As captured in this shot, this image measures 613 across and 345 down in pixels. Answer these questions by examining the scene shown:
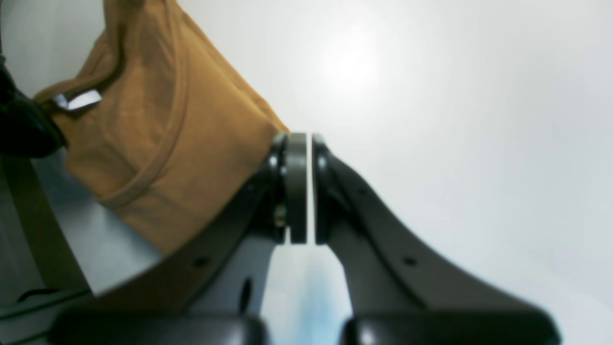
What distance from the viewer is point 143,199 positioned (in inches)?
7.27

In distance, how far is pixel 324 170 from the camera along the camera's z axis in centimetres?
9.5

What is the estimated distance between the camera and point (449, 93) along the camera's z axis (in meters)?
0.21

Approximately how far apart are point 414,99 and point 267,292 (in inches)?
7.92

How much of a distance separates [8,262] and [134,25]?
1624 millimetres

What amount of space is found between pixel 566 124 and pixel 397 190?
131 millimetres

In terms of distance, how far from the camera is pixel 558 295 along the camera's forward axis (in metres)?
0.19

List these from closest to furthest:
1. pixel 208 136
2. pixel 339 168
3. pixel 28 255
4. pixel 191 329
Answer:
1. pixel 191 329
2. pixel 339 168
3. pixel 208 136
4. pixel 28 255

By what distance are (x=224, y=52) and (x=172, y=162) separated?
0.12m

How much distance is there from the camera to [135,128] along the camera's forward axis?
0.636 feet

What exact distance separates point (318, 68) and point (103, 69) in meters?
0.17

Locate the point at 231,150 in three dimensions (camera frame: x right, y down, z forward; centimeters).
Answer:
(-5.1, -1.5, 17.6)

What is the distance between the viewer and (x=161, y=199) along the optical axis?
0.18 meters

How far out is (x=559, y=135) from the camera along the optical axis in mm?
191

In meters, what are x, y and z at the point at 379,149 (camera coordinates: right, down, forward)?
(0.059, -0.019, 0.214)

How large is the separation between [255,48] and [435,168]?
18.8 centimetres

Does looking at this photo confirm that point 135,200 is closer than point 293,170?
No

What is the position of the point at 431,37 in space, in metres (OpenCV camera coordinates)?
(0.100, -0.110, 0.211)

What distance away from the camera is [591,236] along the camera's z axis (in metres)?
0.19

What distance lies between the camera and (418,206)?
208 millimetres

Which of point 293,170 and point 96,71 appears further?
point 96,71

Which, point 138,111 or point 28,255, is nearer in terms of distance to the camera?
point 138,111

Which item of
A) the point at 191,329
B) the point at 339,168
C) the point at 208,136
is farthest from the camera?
the point at 208,136
